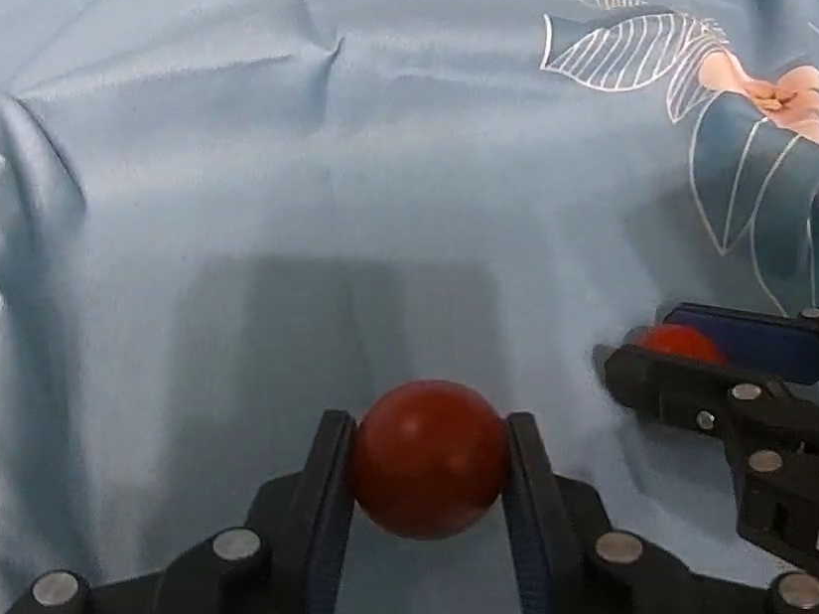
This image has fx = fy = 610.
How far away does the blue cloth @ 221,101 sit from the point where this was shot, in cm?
18.2 centimetres
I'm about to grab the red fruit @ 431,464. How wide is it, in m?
0.028 metres
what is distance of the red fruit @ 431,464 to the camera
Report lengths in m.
0.100 metres
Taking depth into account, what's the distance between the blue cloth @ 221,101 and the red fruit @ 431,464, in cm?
13.8 centimetres
